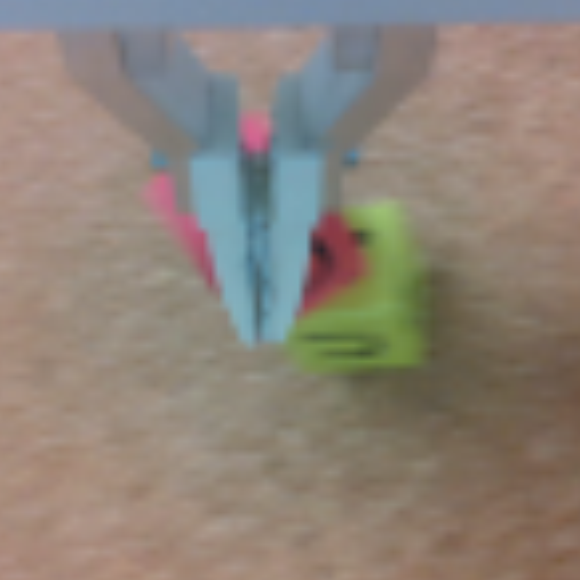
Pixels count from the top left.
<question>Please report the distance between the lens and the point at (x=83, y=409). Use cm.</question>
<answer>26</answer>
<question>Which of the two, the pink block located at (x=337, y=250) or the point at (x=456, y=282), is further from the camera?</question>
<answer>point at (x=456, y=282)</answer>
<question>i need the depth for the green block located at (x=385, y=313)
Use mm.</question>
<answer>203</answer>
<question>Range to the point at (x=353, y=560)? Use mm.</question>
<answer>212</answer>
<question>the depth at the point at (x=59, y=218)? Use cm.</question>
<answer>30</answer>
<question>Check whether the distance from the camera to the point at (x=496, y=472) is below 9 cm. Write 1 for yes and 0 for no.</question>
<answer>0</answer>
